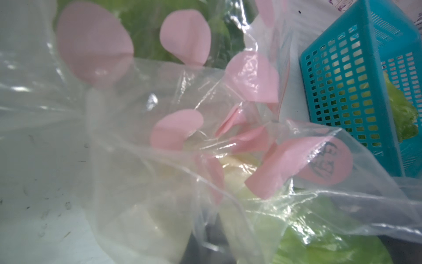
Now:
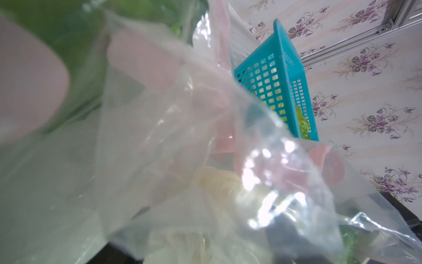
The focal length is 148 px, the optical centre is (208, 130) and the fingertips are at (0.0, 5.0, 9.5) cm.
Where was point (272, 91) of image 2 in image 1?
[353, 73]
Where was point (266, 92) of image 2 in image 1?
[343, 72]
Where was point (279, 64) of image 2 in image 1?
[364, 36]
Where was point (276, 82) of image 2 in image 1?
[359, 59]
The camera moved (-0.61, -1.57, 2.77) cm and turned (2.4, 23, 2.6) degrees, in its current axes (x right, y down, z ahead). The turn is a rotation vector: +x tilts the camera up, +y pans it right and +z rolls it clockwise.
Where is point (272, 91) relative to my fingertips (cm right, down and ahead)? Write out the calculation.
Match in image 1: (353, 73)
Lens distortion: small
Without the rotation = (353, 73) rotated by (-2.4, -23, -2.6) degrees = (263, 88)
Disparity in x = 263 − 272 = -9 px, too small to triangulate
Estimated depth ≈ 26.3 cm
Right of the camera ≈ 11.4 cm
Down from the camera ≈ -6.4 cm
Offset = (right, down, depth) − fingertips = (11.4, -6.4, 26.3) − (0.0, 5.0, 9.5) = (11.4, -11.4, 16.8) cm
Between the fingers? no
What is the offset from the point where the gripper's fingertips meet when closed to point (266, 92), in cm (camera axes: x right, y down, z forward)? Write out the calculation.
Match in image 1: (343, 72)
Lens distortion: small
Without the rotation = (343, 72) rotated by (-2.4, -23, -2.6) degrees = (257, 87)
Disparity in x = 257 − 266 = -9 px, too small to triangulate
Estimated depth ≈ 27.5 cm
Right of the camera ≈ 10.7 cm
Down from the camera ≈ -6.6 cm
Offset = (right, down, depth) − fingertips = (10.7, -6.6, 27.5) − (0.0, 5.0, 9.5) = (10.7, -11.6, 18.0) cm
Between the fingers? no
